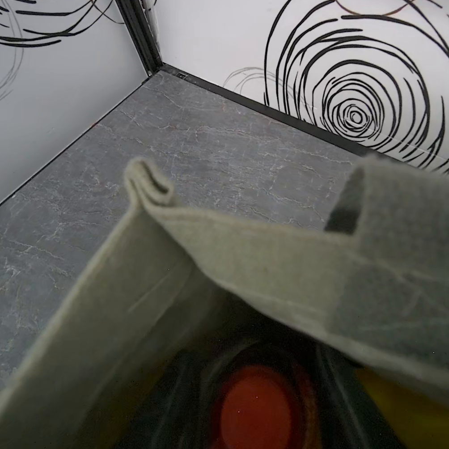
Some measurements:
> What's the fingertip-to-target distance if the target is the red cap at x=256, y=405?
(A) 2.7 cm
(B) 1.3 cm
B
